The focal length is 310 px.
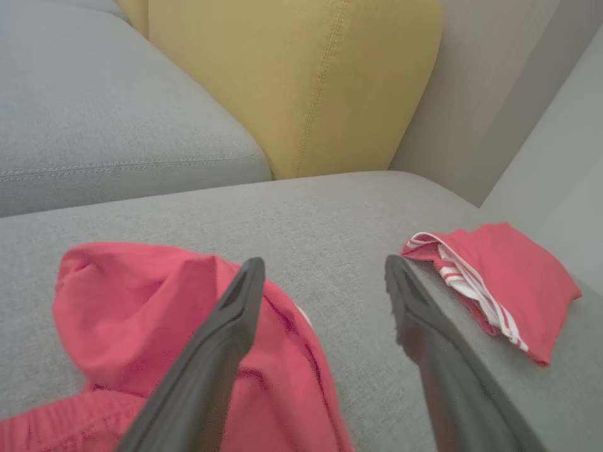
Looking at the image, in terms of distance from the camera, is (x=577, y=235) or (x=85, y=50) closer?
(x=577, y=235)

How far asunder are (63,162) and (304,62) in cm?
38.4

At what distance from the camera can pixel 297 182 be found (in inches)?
17.81

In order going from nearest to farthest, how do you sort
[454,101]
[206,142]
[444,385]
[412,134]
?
[444,385]
[206,142]
[454,101]
[412,134]

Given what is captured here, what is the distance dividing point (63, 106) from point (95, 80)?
0.150 meters

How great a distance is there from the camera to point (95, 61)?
0.673 metres

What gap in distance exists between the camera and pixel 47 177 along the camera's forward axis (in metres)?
0.387

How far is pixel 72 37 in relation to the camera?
30.75 inches

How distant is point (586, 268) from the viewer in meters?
0.612

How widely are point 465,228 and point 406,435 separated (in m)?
0.350

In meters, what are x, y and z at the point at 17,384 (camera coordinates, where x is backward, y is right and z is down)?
(-0.171, -0.156, 0.088)

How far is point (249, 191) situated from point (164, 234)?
131 mm

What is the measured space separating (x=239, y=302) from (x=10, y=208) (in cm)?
43.8

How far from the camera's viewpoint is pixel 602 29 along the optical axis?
0.519 meters

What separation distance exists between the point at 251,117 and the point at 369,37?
29.0cm

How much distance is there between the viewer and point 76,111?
47.7cm

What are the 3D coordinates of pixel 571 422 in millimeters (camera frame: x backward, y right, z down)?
(-237, 225, 166)

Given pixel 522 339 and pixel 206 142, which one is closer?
pixel 522 339

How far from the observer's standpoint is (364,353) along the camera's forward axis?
23.8 cm

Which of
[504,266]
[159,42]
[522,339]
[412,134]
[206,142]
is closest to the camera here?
[522,339]

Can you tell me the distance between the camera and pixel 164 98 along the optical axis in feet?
2.025

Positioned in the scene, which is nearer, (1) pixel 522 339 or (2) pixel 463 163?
(1) pixel 522 339

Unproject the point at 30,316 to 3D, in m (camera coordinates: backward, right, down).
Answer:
(-0.204, -0.177, 0.059)
